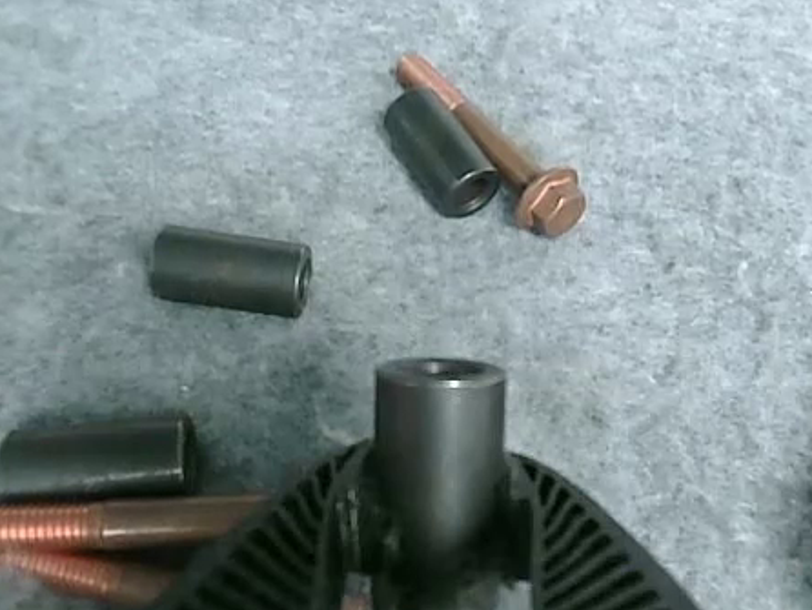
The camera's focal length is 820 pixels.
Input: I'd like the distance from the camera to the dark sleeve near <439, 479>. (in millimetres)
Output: ~113 millimetres
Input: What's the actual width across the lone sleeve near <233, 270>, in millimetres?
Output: ~17 millimetres
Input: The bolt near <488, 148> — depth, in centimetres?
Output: ~21.9 centimetres
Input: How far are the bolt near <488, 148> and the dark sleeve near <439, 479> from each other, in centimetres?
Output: ~12.6 centimetres
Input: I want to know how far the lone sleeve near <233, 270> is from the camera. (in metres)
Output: ~0.183 metres
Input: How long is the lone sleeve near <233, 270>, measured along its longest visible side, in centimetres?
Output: ~3.5 centimetres
